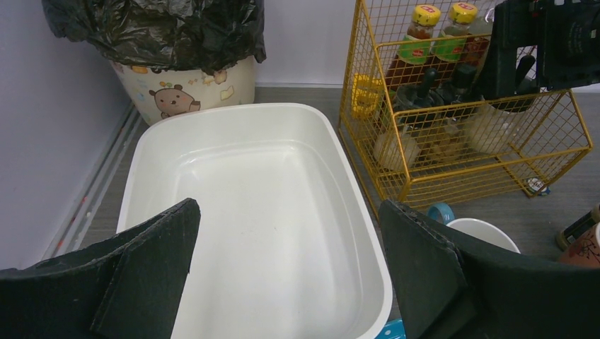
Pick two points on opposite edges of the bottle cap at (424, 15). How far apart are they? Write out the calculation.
True size: about 3.2 cm
Edges: (412, 15), (440, 15)
Apparent size = 440 - 412 = 28 px
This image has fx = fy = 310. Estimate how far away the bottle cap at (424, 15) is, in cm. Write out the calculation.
Distance = focal length * true size / apparent size = 310 * 3.2 / 28 = 35.4 cm
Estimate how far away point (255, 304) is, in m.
0.359
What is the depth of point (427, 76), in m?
0.361
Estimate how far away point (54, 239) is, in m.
0.459
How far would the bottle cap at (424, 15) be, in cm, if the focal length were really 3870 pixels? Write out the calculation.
Distance = focal length * true size / apparent size = 3870 * 3.2 / 28 = 442.3 cm
